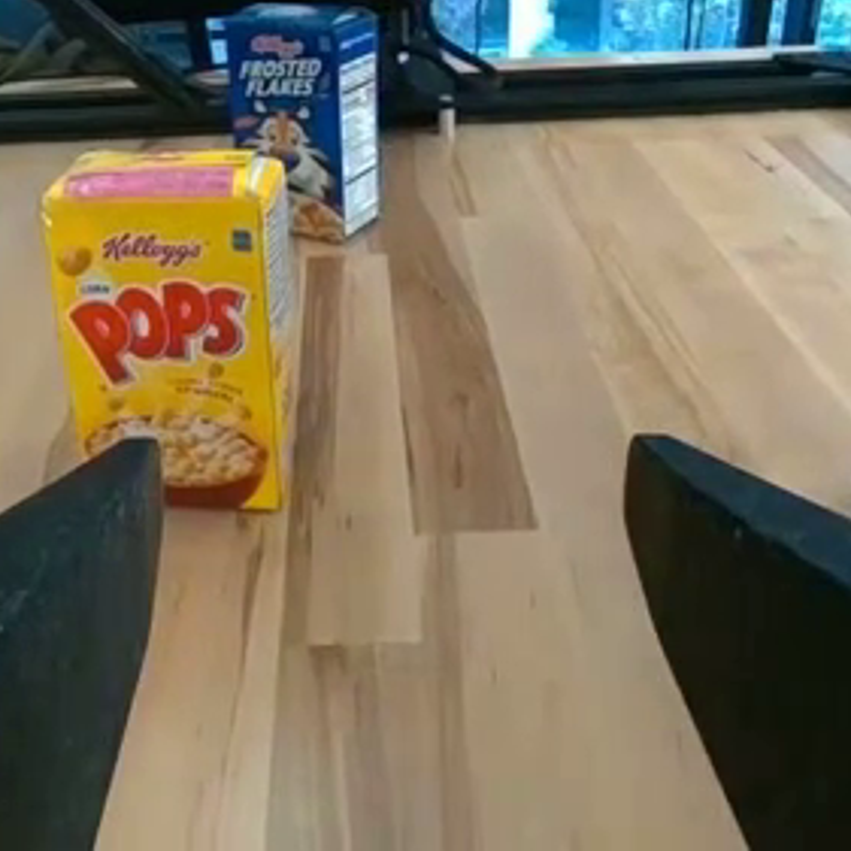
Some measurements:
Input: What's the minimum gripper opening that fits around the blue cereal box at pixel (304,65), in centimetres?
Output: I'd say 8.1cm.
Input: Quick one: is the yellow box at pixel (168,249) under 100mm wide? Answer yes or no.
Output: Yes.
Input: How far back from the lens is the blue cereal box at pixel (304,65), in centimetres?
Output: It's roughly 52.7cm from the lens.
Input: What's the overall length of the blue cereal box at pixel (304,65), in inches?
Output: 5.0in, roughly.
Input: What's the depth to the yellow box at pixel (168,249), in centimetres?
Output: It's roughly 31.7cm from the lens.
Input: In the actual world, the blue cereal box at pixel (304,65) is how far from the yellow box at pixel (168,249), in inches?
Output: They're about 9.5in apart.
